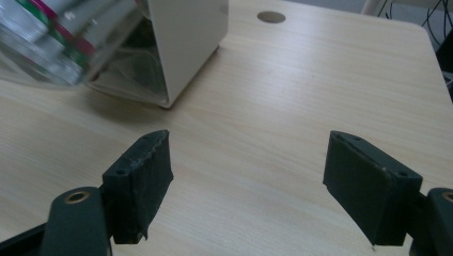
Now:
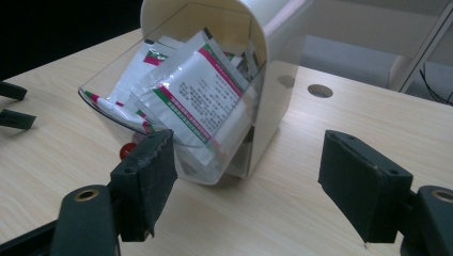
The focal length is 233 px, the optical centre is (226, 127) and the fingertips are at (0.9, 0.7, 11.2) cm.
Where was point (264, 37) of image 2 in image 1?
out of view
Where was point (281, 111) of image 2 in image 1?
[217, 35]
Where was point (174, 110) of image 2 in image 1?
out of view
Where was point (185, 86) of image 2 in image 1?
out of view
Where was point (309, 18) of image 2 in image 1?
out of view
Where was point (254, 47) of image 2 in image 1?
out of view
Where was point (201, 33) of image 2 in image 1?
out of view
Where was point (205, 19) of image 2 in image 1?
out of view
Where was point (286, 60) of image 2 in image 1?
out of view
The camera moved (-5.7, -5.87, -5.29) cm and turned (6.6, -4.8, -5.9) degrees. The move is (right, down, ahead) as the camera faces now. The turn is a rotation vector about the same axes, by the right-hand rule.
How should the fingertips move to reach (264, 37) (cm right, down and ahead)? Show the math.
Same point in image 1: out of view, so can't triangulate
Depth by eye ≈ 16.2 cm
Right of the camera = (x - centre x) * depth / focal length = (264 - 226) * 16.2 / 233 = 2.6 cm
Down from the camera = (y - centre y) * depth / focal length = (37 - 127) * 16.2 / 233 = -6.3 cm
From the fingertips = (right, down, depth) - fingertips = (2.6, -6.3, 16.2) - (0.9, 0.7, 11.2) = (1.7, -7.0, 5.0) cm
Between the fingers? no
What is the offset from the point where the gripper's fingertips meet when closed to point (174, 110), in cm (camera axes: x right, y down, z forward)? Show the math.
Same point in image 1: out of view, so can't triangulate
Depth by eye ≈ 14.9 cm
Right of the camera = (x - centre x) * depth / focal length = (174 - 226) * 14.9 / 233 = -3.3 cm
Down from the camera = (y - centre y) * depth / focal length = (110 - 127) * 14.9 / 233 = -1.1 cm
From the fingertips = (right, down, depth) - fingertips = (-3.3, -1.1, 14.9) - (0.9, 0.7, 11.2) = (-4.2, -1.8, 3.7) cm
Between the fingers? no
